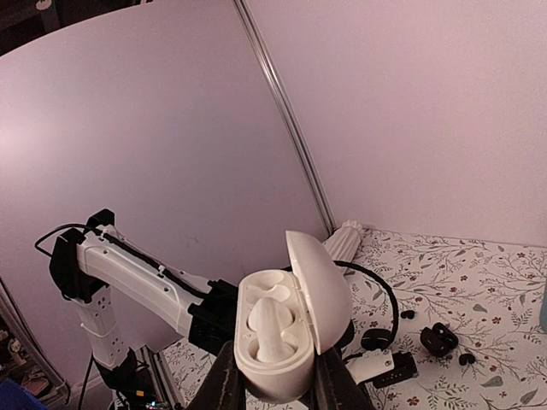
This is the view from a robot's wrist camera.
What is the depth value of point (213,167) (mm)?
827 mm
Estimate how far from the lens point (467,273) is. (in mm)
504 mm
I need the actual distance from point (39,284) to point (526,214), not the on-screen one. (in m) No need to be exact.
1.16 m
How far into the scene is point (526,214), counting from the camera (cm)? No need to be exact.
46 cm
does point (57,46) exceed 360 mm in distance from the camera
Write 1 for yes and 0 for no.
1
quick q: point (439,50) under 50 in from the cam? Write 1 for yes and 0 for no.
1
